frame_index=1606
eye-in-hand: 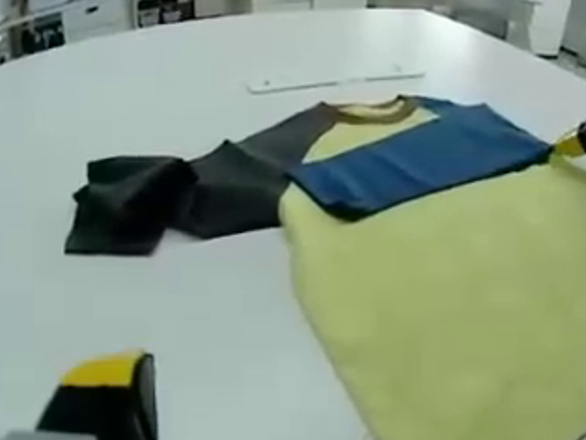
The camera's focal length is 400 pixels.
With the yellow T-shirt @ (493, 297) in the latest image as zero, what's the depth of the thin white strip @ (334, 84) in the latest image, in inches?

Estimated 12 in.

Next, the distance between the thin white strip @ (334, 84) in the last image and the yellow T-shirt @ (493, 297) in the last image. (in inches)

That's roughly 16 in.

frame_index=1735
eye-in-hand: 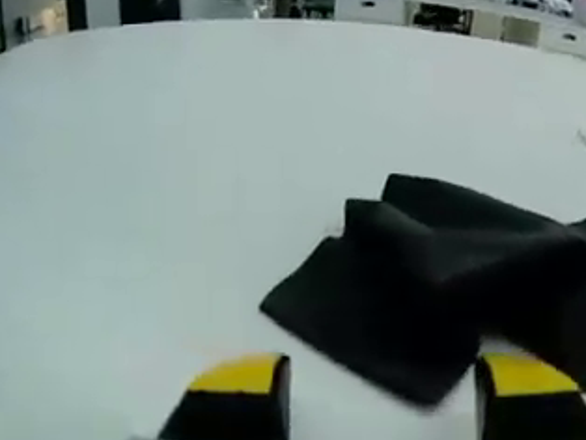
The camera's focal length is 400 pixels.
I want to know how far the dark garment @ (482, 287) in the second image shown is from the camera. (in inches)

The dark garment @ (482, 287) in the second image shown sits about 5 in away.

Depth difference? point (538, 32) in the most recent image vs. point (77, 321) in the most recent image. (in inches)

Depth difference is 60 in.

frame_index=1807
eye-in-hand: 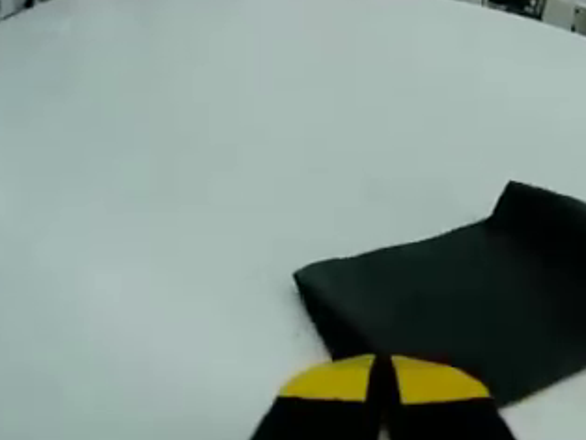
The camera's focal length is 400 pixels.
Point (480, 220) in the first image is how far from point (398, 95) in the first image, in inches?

The distance is about 10 in.

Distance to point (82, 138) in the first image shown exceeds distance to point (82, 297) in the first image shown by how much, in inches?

Point (82, 138) in the first image shown is farther by 7 in.

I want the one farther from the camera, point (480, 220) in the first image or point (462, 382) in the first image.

Point (480, 220) in the first image, by depth.

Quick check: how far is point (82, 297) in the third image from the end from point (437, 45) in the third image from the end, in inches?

approx 33 in

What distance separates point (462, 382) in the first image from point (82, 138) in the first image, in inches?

Just about 19 in.

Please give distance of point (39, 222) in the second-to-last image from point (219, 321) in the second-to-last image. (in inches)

7 in or so.

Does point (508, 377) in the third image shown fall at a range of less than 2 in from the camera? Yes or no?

No.

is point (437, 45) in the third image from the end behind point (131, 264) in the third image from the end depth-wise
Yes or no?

Yes.

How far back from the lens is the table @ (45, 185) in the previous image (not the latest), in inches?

About 11 in from the camera.

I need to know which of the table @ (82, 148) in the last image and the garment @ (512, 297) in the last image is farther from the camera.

That would be the table.

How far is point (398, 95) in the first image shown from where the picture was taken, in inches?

About 20 in.

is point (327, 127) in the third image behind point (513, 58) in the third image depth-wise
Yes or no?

No.

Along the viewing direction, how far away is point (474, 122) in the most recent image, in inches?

Looks like 11 in.

